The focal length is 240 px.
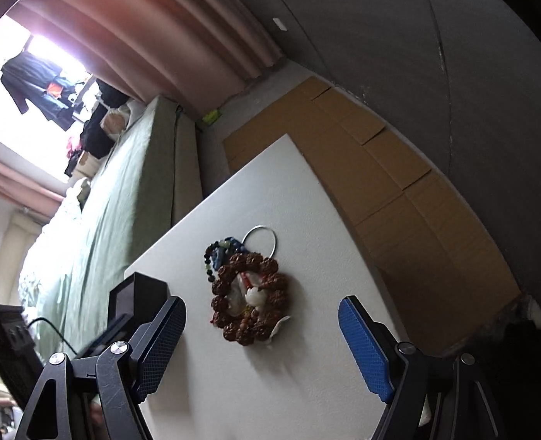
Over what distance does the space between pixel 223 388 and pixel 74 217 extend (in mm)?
1673

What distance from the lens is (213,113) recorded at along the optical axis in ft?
5.103

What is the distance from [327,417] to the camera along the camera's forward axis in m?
0.142

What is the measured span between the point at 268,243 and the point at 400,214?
1.684 feet

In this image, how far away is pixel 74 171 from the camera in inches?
60.46

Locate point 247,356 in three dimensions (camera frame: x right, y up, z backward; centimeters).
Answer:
(-2.3, -13.7, -21.3)

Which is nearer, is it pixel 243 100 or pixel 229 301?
pixel 229 301

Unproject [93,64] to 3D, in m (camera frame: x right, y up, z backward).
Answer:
(-1.111, 1.044, -0.967)

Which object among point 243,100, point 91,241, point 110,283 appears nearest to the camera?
point 110,283

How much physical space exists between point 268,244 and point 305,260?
2.01 inches

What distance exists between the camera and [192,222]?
36.7 centimetres

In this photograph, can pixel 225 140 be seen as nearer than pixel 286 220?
No

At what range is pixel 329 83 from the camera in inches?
41.96

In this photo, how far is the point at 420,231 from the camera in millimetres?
555

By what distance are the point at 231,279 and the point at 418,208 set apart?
584 mm

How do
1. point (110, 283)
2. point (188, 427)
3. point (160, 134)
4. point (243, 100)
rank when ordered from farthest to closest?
1. point (243, 100)
2. point (160, 134)
3. point (110, 283)
4. point (188, 427)

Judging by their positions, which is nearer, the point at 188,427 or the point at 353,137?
the point at 188,427

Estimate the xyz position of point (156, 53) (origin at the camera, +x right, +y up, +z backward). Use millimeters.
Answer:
(-690, 1066, -1102)

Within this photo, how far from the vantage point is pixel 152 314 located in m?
0.287

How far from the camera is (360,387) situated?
0.469 ft

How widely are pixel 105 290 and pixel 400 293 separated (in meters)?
0.757

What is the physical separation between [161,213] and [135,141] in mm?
582

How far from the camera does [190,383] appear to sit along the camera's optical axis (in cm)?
23.2
